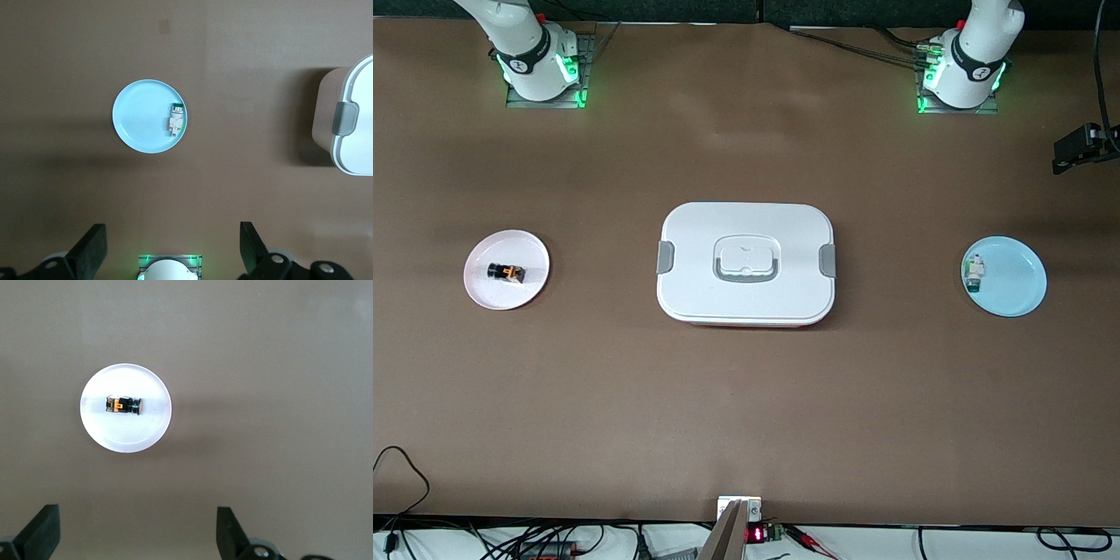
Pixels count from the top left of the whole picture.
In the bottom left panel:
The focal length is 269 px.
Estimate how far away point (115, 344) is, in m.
0.54
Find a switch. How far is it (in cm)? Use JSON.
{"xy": [124, 404], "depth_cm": 52.3}
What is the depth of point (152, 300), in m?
0.52
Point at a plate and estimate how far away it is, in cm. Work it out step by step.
Location: (125, 437)
Endpoints: (80, 408), (171, 408)
Size in the image = 171 − 80 = 91 px
Physical size ≈ 18.8 cm
Distance from the camera = focal length × physical size ÷ size in the image = 269 × 18.8 ÷ 91 = 55.6 cm
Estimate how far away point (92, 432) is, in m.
0.56
